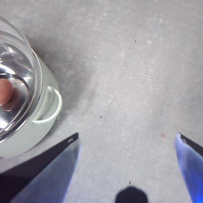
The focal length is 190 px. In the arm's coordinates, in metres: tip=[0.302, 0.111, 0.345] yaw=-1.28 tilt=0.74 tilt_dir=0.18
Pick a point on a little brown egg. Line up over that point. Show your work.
Little brown egg: pixel (0, 92)
Going straight down, the gripper lands at: (112, 163)
Offset right in the image ~ -0.230 m
Offset up in the image ~ 0.127 m
Image right, in the arm's axes = (cos(yaw), sin(yaw)) = (cos(-1.28), sin(-1.28)) = (0.287, -0.958)
Image up, in the arm's axes = (-sin(yaw), cos(yaw)) = (0.958, 0.287)
Move = offset right * image right + offset up * image up = -0.230 * (0.287, -0.958) + 0.127 * (0.958, 0.287) = (0.056, 0.257) m
Target = tip + move = (0.302, 0.111) + (0.056, 0.257) = (0.358, 0.368) m
Distance to move = sqrt(0.056**2 + 0.257**2) = 0.263 m
Lined up already (within 0.02 m)? 0.263 >= 0.02, so no
